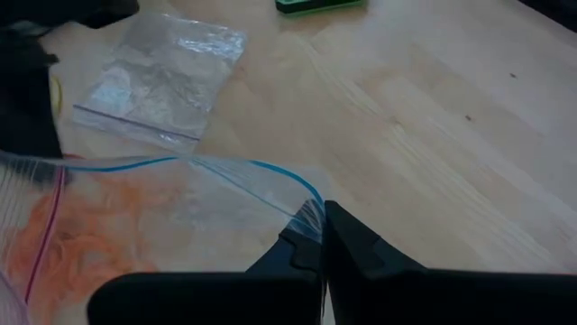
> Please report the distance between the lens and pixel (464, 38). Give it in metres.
0.319
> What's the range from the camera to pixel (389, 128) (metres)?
0.285
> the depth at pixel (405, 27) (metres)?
0.332
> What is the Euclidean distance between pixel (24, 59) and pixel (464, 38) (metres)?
0.382
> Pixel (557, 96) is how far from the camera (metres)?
0.283
